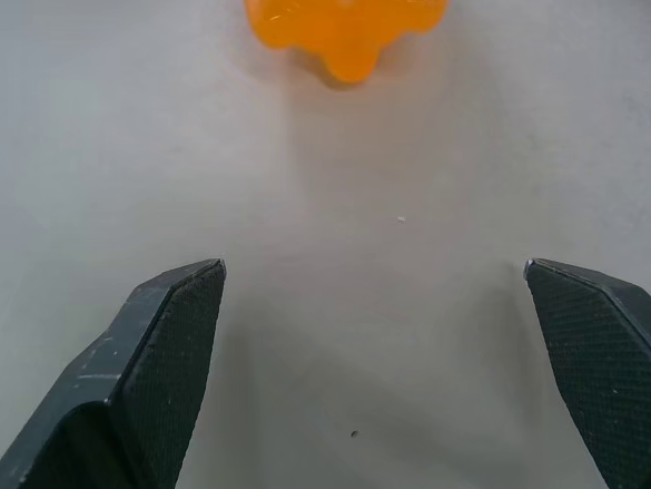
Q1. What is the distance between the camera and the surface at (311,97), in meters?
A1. About 0.134 m.

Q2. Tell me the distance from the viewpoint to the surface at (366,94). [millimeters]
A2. It's 133 mm away.

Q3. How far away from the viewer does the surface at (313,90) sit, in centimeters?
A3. That's 13.5 cm.

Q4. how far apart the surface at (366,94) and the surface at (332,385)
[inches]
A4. Best guess: 3.4 in.

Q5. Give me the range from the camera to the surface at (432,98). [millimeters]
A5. I'd estimate 132 mm.

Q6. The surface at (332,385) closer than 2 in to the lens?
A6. nope

